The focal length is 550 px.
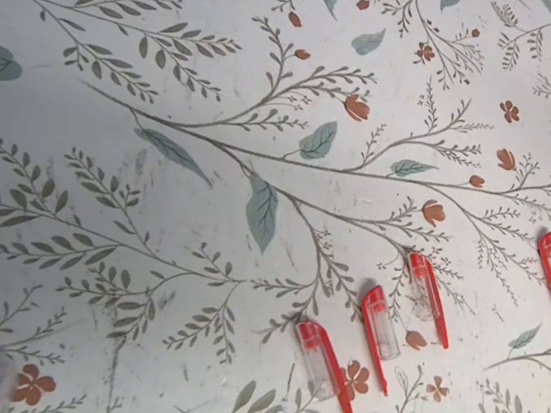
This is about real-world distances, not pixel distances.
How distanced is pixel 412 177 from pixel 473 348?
10.0cm

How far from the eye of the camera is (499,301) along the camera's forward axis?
29.9 centimetres

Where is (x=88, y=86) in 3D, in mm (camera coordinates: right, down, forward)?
(-80, -52, 303)

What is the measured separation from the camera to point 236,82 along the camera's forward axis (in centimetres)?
32.2

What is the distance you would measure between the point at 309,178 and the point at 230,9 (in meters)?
0.10

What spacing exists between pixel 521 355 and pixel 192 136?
0.21m

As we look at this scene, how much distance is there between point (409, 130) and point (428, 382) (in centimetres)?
14.4

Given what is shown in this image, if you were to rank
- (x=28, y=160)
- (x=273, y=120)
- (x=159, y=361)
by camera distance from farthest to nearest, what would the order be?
(x=273, y=120) > (x=28, y=160) > (x=159, y=361)

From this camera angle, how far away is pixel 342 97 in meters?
0.33

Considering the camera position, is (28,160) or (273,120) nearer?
(28,160)

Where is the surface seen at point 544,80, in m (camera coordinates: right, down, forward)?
(0.202, -0.092, 0.386)

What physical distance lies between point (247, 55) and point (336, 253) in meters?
0.12

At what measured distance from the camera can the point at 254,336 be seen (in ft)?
0.88

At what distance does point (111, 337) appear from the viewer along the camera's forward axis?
257 millimetres

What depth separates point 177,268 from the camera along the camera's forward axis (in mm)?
274

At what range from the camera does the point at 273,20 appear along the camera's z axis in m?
0.34

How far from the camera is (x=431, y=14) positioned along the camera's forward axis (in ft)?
1.25

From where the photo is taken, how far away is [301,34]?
34.6 cm

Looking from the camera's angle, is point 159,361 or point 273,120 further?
point 273,120

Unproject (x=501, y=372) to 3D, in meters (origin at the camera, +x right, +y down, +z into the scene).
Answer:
(0.123, 0.086, 0.281)

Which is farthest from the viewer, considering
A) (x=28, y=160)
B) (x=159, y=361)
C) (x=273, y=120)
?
(x=273, y=120)

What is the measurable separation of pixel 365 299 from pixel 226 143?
10.3 cm
